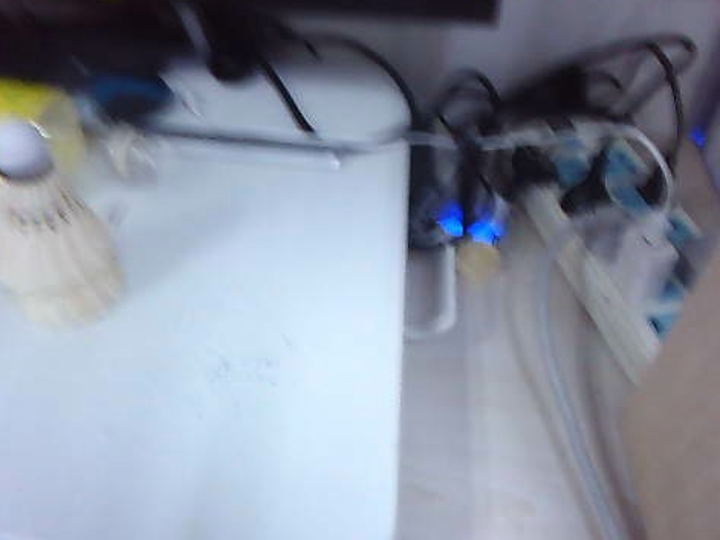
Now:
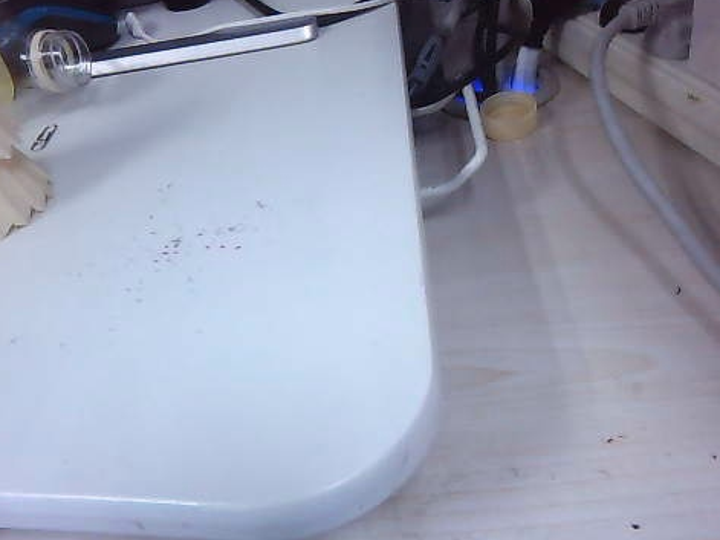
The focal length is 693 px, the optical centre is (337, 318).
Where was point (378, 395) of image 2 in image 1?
[358, 537]
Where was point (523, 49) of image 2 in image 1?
[499, 199]
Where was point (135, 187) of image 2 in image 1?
[191, 296]
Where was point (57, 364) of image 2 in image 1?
[139, 460]
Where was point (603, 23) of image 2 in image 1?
[562, 204]
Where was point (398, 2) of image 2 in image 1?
[410, 147]
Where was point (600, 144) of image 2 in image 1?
[538, 305]
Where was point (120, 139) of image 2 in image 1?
[177, 237]
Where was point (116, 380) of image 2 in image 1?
[183, 484]
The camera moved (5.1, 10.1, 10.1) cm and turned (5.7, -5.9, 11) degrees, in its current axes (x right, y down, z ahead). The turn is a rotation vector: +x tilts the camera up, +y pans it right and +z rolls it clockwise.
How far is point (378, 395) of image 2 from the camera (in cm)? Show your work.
In image 1: (358, 537)
Lens distortion: small
Without the rotation = (358, 537) rotated by (-5.7, 5.9, -11) degrees = (482, 603)
Disparity in y = 603 − 395 = 208 px
Pixels from centre = 603 − 318 = 285 px
Depth = (focal length × move down − pixels from centre × move ahead) ÷ disparity = (693 × 10.1 − 285 × 10.1) ÷ 208 = (6999.3 − 2878.5) ÷ 208 = 4120.8 ÷ 208 = 19.8 cm
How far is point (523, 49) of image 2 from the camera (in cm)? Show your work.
In image 1: (499, 199)
Lens distortion: small
Without the rotation = (499, 199) rotated by (-5.7, 5.9, -11) degrees = (553, 230)
Disparity in y = 230 − 49 = 181 px
Pixels from centre = 230 − 318 = -88 px
Depth = (focal length × move down − pixels from centre × move ahead) ÷ disparity = (693 × 10.1 − (-88) × 10.1) ÷ 181 = (6999.3 − (-888.8)) ÷ 181 = 7888.1 ÷ 181 = 43.6 cm
